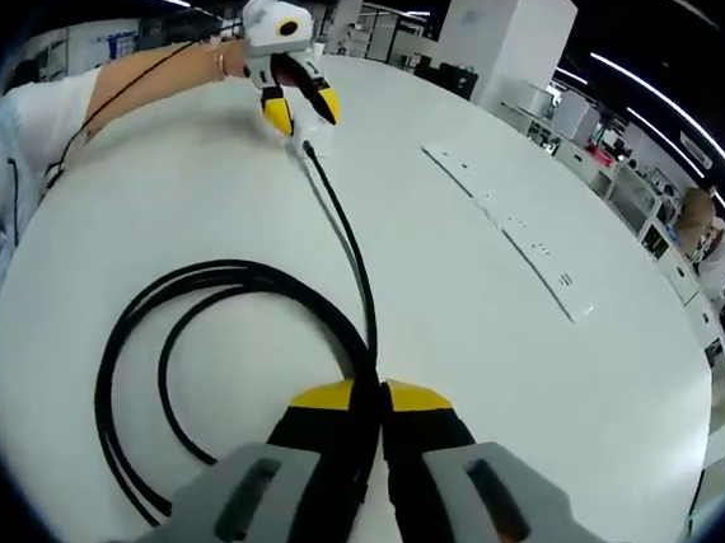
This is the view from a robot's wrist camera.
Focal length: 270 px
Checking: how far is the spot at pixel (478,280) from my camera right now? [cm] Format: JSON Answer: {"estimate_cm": 19.4}
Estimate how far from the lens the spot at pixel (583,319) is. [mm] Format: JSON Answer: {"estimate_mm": 190}
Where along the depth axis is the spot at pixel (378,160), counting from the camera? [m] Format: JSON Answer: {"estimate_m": 0.291}
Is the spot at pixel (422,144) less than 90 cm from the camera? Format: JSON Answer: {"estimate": true}
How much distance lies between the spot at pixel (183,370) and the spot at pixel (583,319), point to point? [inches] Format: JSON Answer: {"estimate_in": 12.3}
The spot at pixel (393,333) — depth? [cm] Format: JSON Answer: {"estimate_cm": 15.1}
